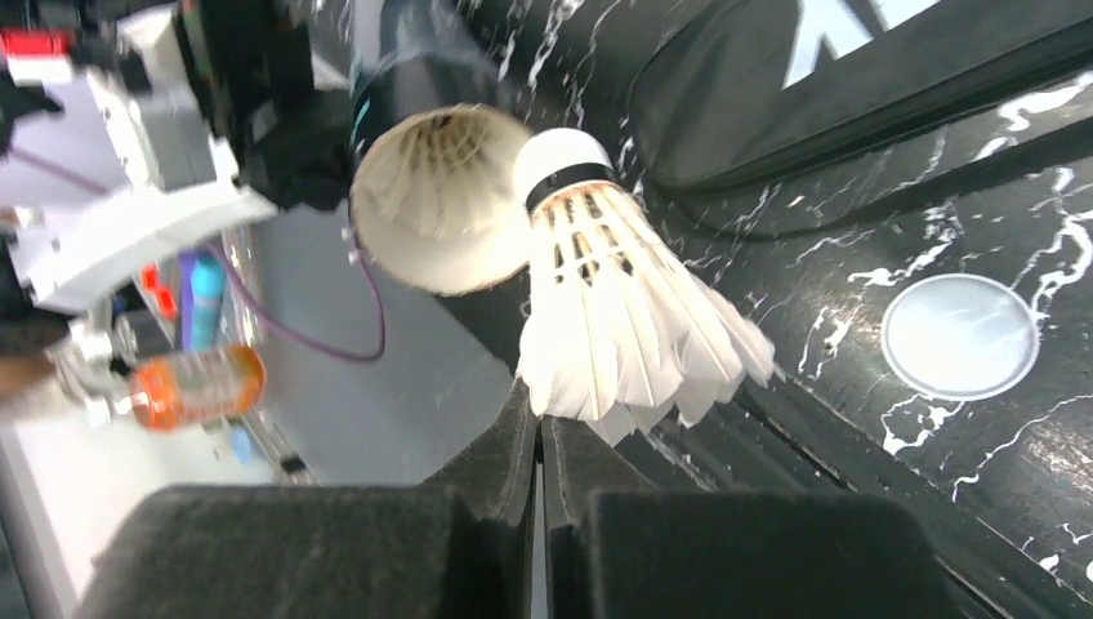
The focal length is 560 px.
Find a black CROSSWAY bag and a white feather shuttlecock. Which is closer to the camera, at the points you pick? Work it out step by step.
Black CROSSWAY bag: at (790, 83), depth ≈ 30.7 cm
White feather shuttlecock: at (435, 203), depth ≈ 18.1 cm
Depths: 18.1 < 30.7
Closer to the camera: white feather shuttlecock
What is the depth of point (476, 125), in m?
0.170
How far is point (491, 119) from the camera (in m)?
0.166
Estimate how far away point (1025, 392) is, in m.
0.274
